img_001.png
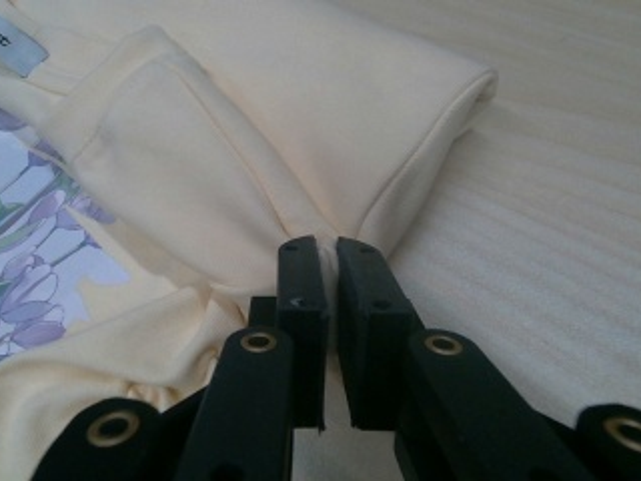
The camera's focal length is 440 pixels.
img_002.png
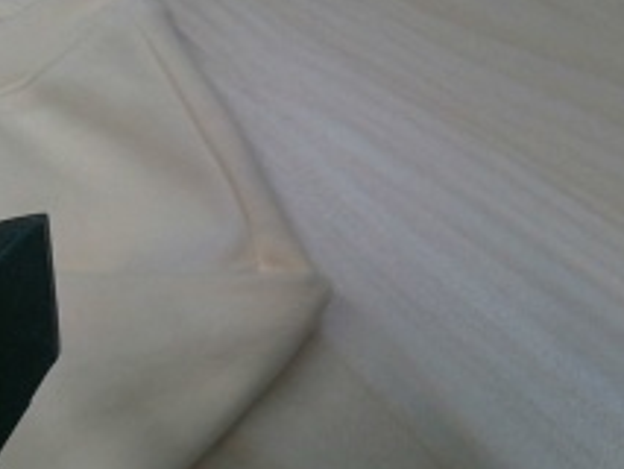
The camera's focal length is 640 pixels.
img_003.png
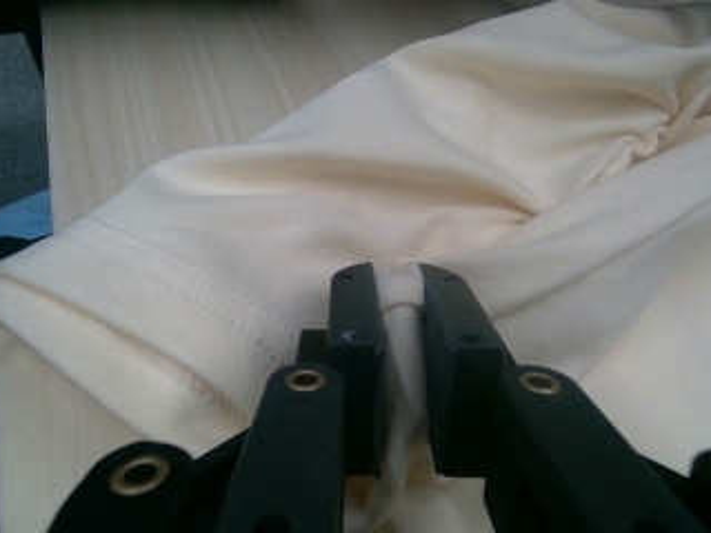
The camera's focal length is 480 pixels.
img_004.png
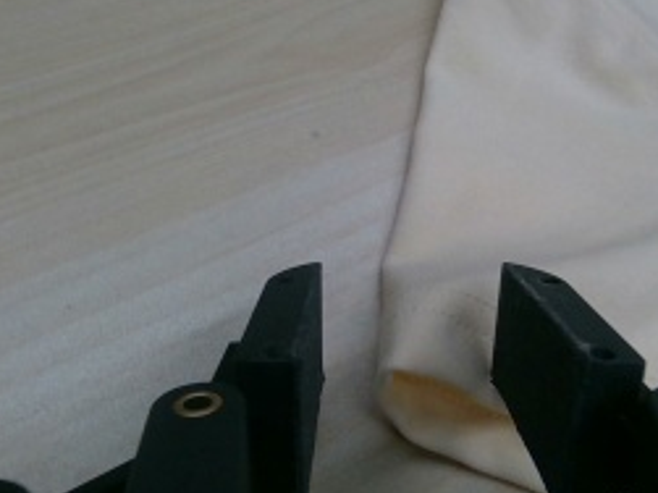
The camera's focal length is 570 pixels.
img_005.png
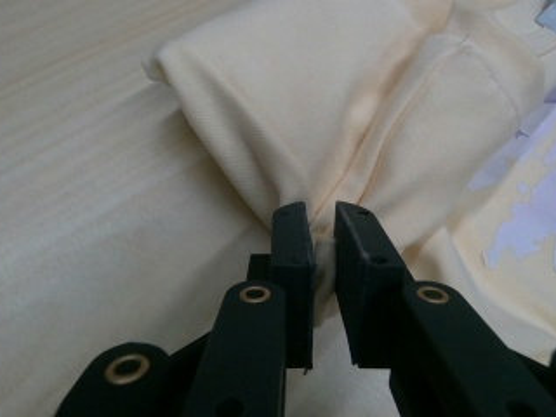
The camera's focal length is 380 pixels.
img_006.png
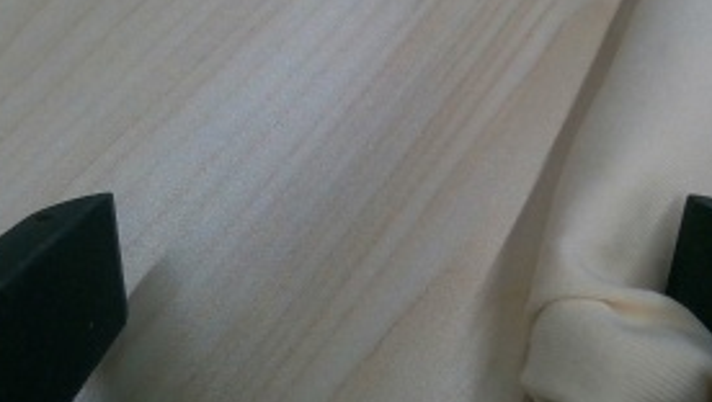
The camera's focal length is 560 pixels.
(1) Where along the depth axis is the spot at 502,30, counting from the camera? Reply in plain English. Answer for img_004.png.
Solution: Close to 0.186 m.
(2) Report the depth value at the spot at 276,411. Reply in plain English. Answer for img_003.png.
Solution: Close to 0.061 m.
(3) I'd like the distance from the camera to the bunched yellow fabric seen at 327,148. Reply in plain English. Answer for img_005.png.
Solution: About 0.119 m.
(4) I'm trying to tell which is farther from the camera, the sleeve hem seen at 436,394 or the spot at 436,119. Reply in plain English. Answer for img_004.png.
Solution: The spot at 436,119 is the more distant one.
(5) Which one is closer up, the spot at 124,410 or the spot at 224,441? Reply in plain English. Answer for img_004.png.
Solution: The spot at 224,441 is in front.
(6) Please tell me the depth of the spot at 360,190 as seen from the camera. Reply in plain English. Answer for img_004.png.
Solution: It's roughly 0.147 m from the lens.
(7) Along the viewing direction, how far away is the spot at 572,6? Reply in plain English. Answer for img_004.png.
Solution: Estimated at 0.194 m.
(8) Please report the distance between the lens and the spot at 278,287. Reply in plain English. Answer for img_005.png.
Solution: 0.074 m from the camera.
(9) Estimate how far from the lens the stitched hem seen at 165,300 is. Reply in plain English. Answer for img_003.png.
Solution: The depth is 0.092 m.
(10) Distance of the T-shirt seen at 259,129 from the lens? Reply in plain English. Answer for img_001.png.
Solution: 0.138 m or so.
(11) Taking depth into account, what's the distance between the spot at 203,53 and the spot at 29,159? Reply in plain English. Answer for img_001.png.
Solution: They're about 0.078 m apart.
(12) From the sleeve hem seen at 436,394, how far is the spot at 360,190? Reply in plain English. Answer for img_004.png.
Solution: Roughly 0.056 m in a straight line.
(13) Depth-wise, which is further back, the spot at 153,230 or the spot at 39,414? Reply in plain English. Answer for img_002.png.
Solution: Looks like the spot at 153,230.
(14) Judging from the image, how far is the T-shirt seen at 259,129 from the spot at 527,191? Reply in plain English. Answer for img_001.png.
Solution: Roughly 0.082 m in a straight line.
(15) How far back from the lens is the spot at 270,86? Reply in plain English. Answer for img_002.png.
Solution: I'd estimate 0.164 m.
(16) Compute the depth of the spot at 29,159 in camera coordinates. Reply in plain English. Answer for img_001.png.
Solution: 0.156 m or so.
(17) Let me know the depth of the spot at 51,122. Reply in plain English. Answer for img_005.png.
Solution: Looks like 0.129 m.
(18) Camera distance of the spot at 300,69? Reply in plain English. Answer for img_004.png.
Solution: The depth is 0.169 m.
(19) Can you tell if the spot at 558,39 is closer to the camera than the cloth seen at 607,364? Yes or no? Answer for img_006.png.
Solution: no
